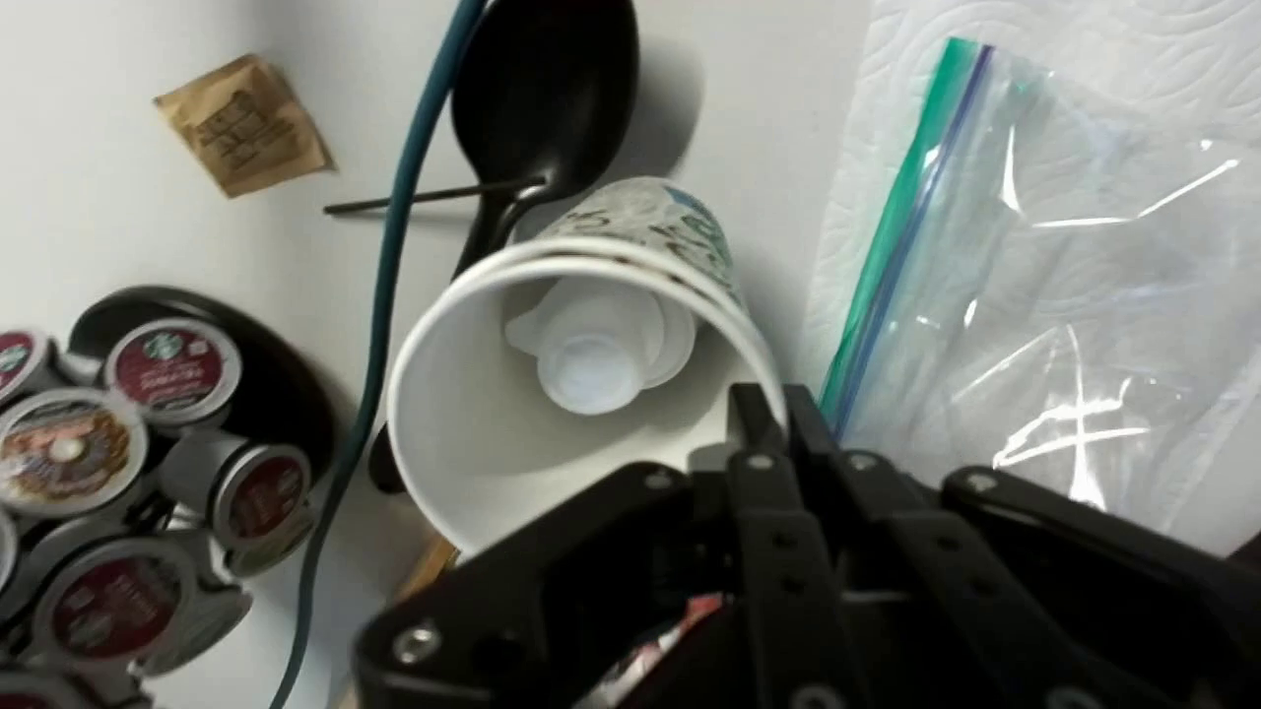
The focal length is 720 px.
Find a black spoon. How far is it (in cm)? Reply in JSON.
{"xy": [549, 67], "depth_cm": 25.5}
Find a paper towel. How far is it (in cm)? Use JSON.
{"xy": [1162, 55], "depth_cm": 24.1}
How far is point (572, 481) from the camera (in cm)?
20.3
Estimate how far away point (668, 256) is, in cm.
15.3
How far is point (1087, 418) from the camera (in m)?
0.316
